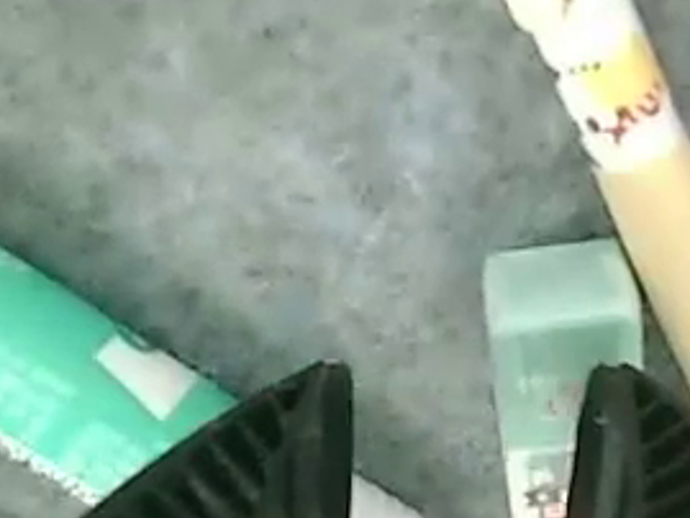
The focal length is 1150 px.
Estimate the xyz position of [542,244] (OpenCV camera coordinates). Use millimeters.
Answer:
(23, -2, 136)

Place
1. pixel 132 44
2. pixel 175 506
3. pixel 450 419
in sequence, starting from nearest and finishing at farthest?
pixel 175 506 → pixel 132 44 → pixel 450 419

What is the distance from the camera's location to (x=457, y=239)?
0.137 m

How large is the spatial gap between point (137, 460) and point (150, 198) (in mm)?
30

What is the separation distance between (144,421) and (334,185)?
3.4cm

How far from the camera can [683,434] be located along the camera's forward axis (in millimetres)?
113

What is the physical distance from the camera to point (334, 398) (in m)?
0.123

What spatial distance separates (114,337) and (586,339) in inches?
2.14

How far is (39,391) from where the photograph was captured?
13.3cm

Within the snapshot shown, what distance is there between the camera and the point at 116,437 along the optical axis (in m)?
0.134

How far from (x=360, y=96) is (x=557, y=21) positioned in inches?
1.01

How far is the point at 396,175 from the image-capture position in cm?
13.4

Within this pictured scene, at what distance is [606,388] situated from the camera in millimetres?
123

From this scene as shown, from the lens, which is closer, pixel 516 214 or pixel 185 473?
pixel 185 473

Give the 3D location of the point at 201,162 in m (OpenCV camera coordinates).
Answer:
(-0.016, -0.011, 0.135)

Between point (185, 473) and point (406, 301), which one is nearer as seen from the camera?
point (185, 473)

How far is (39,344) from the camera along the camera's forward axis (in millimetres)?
133

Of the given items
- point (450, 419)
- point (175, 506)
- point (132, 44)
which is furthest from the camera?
point (450, 419)

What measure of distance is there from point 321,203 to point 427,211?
1.2 centimetres

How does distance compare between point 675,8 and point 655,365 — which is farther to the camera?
point 655,365

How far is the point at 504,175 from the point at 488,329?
0.059ft

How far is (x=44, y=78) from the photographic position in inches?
5.20

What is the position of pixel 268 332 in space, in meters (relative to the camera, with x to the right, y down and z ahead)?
(-0.009, 0.009, 0.146)
